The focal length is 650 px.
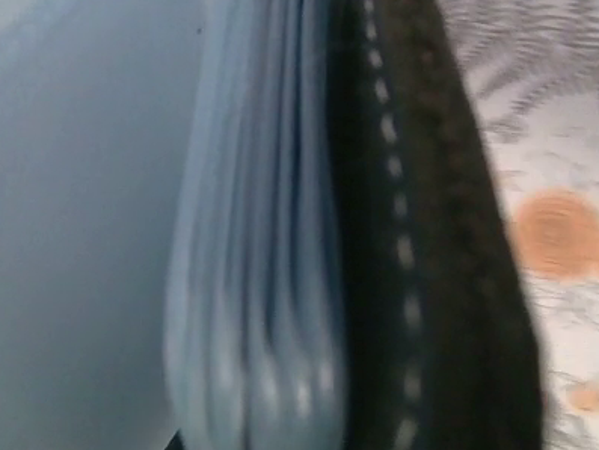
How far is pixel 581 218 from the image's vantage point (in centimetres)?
32.9

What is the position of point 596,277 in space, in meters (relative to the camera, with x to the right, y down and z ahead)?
(0.145, 0.025, 0.320)

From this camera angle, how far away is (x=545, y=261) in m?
0.33

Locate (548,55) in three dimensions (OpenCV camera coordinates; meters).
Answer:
(0.138, -0.094, 0.356)

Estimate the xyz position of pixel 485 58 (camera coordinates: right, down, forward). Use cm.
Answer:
(10.5, -9.4, 36.2)

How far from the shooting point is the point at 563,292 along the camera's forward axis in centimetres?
32.1

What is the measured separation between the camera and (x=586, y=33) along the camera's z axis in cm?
35.6

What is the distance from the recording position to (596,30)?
0.35 metres

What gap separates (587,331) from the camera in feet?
1.03

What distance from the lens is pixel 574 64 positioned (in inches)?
13.86

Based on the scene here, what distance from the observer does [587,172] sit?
334 millimetres

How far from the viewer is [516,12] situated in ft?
1.20
